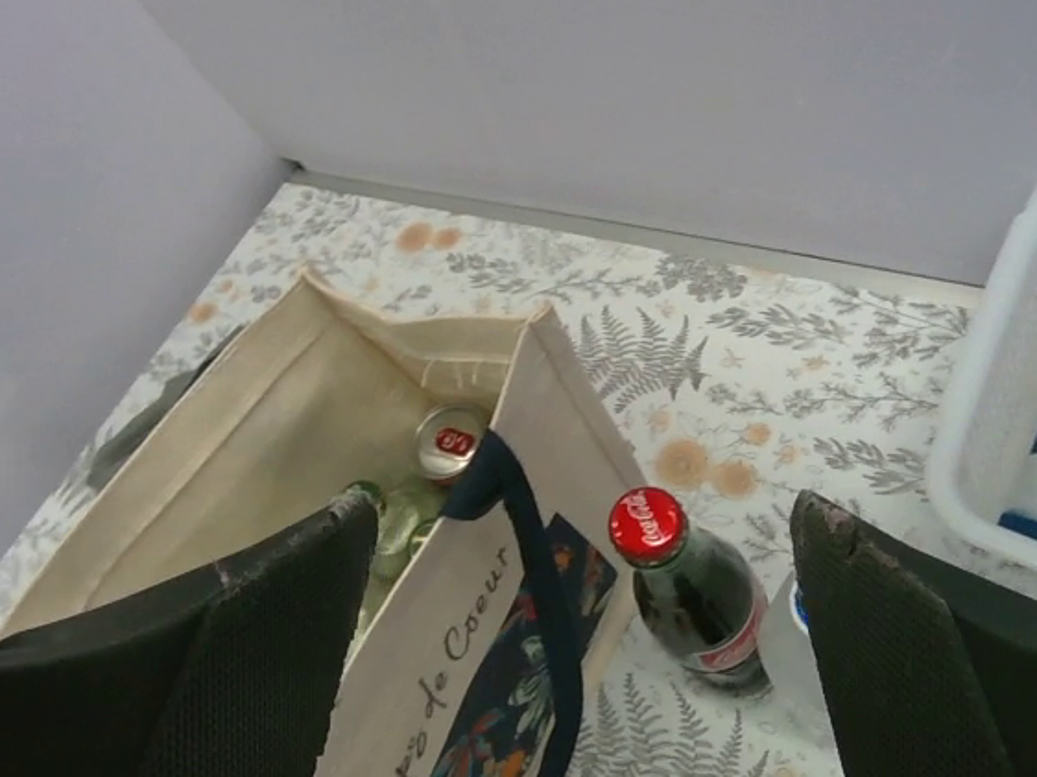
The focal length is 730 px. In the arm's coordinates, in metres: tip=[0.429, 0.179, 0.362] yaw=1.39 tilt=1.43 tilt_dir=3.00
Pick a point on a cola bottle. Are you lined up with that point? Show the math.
Cola bottle: pixel (707, 611)
Where the gripper would land if lowered straight down: (761, 735)
Offset right in the image ≈ -0.001 m
Offset up in the image ≈ 0.026 m
Image right, in the arm's axes = (cos(yaw), sin(yaw)) = (cos(1.39), sin(1.39)) = (0.180, 0.984)
Image up, in the arm's axes = (-sin(yaw), cos(yaw)) = (-0.984, 0.180)
Move = offset right × image right + offset up × image up = -0.001 × (0.180, 0.984) + 0.026 × (-0.984, 0.180) = (-0.026, 0.004) m
Target = tip + move = (0.429, 0.179) + (-0.026, 0.004) = (0.403, 0.183) m
Distance to move = √((-0.026)² + 0.004²) = 0.026 m
Lined up (within 0.02 m)? 0.026 ≥ 0.02, so no
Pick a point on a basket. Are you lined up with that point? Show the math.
Basket: pixel (1004, 397)
Where the gripper would land if lowered straight down: (761, 735)
Offset right in the image ≈ 0.162 m
Offset up in the image ≈ 0.158 m
Image right, in the arm's axes = (cos(yaw), sin(yaw)) = (cos(1.39), sin(1.39)) = (0.180, 0.984)
Image up, in the arm's axes = (-sin(yaw), cos(yaw)) = (-0.984, 0.180)
Move = offset right × image right + offset up × image up = 0.162 × (0.180, 0.984) + 0.158 × (-0.984, 0.180) = (-0.126, 0.188) m
Target = tip + move = (0.429, 0.179) + (-0.126, 0.188) = (0.303, 0.367) m
Distance to move = √((-0.126)² + 0.188²) = 0.226 m
Lined up (within 0.02 m)? 0.226 ≥ 0.02, so no
